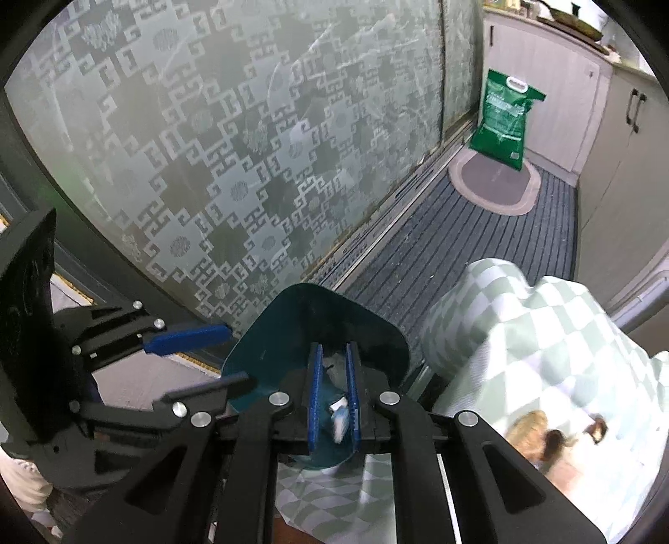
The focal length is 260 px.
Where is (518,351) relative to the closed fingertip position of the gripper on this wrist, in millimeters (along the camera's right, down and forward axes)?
(119, 8, 2)

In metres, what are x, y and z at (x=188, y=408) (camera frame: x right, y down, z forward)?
(-0.071, 0.061, 0.100)

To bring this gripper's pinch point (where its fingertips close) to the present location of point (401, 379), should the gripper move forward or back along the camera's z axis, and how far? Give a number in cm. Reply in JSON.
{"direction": "forward", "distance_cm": 17.1}

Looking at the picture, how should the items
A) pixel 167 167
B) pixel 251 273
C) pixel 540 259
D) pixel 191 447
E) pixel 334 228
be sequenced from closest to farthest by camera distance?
1. pixel 191 447
2. pixel 167 167
3. pixel 251 273
4. pixel 334 228
5. pixel 540 259

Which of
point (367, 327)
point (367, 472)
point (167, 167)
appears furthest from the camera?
point (367, 327)

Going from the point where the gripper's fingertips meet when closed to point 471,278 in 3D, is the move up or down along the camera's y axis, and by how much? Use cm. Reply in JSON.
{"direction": "up", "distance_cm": 4.1}

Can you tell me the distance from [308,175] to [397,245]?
41.6 centimetres

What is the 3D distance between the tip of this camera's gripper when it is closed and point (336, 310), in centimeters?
27.2

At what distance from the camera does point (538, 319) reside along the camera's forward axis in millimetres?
138

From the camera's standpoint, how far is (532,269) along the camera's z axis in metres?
0.62

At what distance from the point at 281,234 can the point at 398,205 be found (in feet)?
1.39

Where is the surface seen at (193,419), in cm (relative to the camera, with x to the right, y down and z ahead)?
(-4.4, 4.3, 6.3)

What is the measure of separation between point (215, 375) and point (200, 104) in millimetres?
435

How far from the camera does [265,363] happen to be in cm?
43.6

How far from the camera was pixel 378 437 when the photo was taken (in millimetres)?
65

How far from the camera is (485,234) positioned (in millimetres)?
714

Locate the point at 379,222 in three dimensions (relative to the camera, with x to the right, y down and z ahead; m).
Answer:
(0.122, -0.161, 0.675)

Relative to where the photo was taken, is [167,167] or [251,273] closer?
[167,167]

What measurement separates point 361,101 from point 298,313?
0.41 metres

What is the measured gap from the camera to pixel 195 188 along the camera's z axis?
0.27 metres

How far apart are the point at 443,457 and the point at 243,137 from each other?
1.172 ft

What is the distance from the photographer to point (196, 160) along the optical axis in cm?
24.8

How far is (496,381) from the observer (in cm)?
12.4

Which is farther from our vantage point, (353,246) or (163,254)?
(353,246)

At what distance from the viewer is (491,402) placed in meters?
0.12

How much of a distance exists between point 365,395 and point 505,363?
0.353 feet

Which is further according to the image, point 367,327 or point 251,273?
point 251,273
